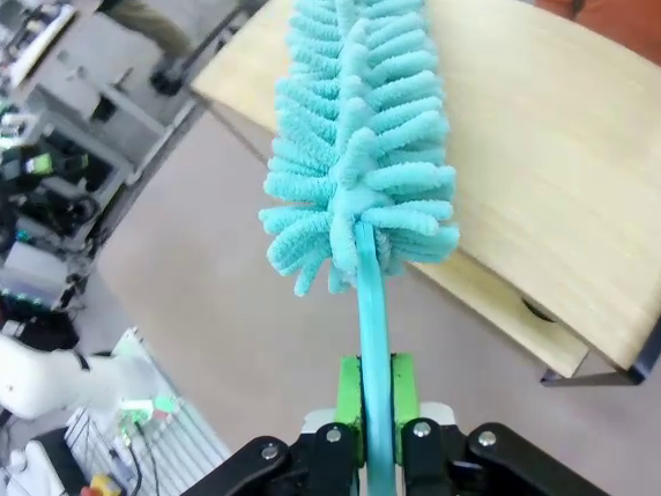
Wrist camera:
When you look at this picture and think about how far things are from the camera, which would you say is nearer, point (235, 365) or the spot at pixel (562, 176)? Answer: The spot at pixel (562, 176), by the look of it.
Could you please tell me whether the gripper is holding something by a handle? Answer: Yes, it is.
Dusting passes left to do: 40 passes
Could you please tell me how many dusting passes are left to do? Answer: 40 passes
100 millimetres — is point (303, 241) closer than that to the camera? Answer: no
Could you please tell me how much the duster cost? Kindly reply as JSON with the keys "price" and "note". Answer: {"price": null, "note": "The price can't be told from the photo."}
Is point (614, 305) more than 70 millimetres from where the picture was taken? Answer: yes
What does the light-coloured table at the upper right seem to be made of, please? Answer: Wood or wood-look board
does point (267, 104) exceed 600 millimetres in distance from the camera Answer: no
